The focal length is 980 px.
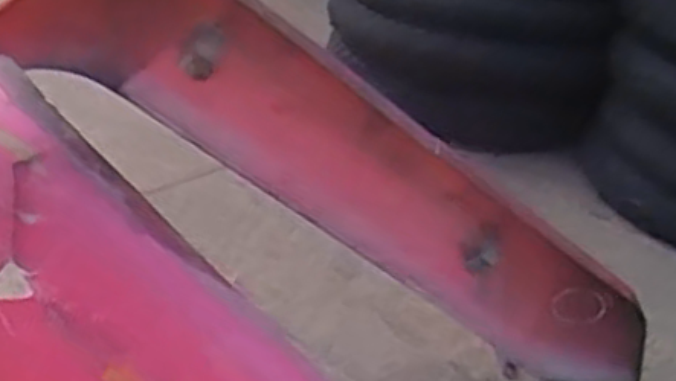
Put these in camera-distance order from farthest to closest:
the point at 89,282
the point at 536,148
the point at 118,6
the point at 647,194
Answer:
1. the point at 536,148
2. the point at 647,194
3. the point at 118,6
4. the point at 89,282

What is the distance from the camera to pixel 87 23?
0.63 m

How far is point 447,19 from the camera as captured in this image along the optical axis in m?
1.20

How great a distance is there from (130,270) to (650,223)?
815 mm

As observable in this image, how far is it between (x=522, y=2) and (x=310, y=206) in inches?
21.09

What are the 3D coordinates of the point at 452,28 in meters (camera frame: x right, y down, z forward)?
(0.133, -0.191, 1.199)

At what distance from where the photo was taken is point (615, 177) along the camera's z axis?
1.11 m

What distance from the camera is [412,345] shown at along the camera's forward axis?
2.818 ft

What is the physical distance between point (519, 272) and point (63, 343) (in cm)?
46.1

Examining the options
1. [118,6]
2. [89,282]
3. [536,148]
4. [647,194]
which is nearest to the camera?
[89,282]

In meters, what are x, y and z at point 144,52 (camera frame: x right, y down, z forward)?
(-0.132, -0.093, 0.665)

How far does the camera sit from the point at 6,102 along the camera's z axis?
0.39 metres

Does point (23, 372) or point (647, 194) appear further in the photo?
point (647, 194)

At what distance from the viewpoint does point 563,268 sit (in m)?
0.78

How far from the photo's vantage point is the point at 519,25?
1.19 metres

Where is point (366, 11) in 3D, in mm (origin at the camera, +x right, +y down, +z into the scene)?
(33, -217, 1223)

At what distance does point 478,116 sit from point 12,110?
2.939ft

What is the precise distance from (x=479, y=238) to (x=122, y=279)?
1.372ft

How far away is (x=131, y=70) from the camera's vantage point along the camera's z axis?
670mm

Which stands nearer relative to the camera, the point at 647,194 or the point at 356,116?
the point at 356,116

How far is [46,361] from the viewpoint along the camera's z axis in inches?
15.63

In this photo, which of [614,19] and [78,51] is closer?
[78,51]

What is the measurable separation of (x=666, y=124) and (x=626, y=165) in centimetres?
5.9
